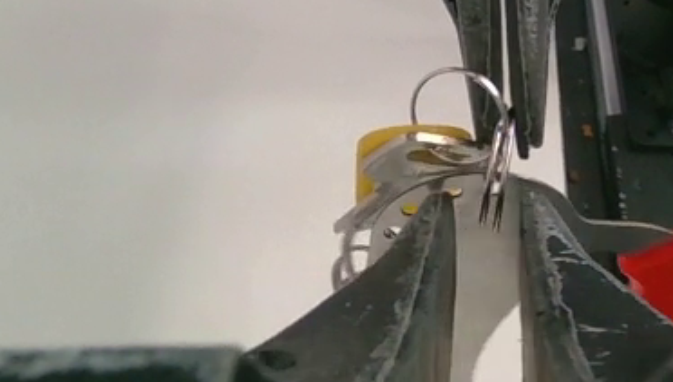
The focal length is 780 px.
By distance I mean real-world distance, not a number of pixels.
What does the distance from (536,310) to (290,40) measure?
1.736ft

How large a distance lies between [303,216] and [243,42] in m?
0.172

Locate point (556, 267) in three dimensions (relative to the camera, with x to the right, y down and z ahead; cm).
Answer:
(2.9, 1.0, 10.2)

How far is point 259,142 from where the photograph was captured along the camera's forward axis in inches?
21.30

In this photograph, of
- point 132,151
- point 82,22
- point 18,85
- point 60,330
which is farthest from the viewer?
point 82,22

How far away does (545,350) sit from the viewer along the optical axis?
77 mm

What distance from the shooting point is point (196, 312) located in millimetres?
467

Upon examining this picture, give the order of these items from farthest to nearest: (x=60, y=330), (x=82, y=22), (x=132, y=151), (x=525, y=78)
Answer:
(x=82, y=22), (x=132, y=151), (x=60, y=330), (x=525, y=78)

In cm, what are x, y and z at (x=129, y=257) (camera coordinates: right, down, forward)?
(-11.8, 3.8, 49.5)

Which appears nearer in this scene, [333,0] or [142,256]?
[142,256]

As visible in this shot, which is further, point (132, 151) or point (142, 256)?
point (132, 151)

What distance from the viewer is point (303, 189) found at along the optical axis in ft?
1.682

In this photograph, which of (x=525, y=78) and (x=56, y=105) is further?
(x=56, y=105)

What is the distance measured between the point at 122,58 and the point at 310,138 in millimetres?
164

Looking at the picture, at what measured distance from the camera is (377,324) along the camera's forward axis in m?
0.087

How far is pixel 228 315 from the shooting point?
46.4 cm

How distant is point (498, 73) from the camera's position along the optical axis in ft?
0.434

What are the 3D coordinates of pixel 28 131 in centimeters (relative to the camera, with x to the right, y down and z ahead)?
(-20.1, -4.2, 56.6)

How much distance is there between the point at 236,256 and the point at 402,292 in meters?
0.397

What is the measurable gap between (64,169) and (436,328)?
481mm

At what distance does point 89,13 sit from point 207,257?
25.7cm

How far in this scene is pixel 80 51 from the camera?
2.009 ft

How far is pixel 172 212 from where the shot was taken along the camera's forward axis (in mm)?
511
